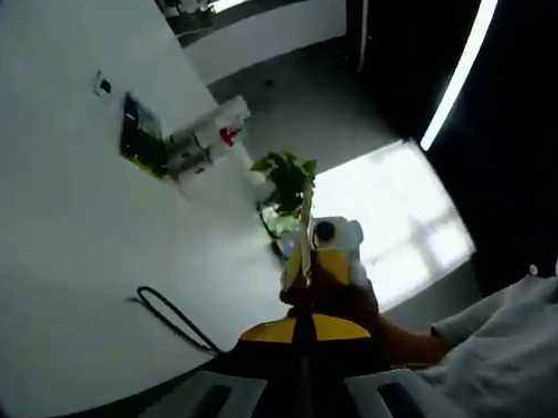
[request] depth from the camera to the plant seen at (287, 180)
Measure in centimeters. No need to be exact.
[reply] 126 cm from the camera.
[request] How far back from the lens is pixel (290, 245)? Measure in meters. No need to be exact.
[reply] I'd say 1.16 m.
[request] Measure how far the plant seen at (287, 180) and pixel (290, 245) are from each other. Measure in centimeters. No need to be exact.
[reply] Estimated: 35 cm.
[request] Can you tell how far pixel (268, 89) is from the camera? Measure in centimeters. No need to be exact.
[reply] Roughly 327 cm from the viewpoint.
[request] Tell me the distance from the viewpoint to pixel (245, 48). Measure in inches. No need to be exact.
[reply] I'd say 94 in.
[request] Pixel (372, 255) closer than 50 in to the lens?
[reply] no
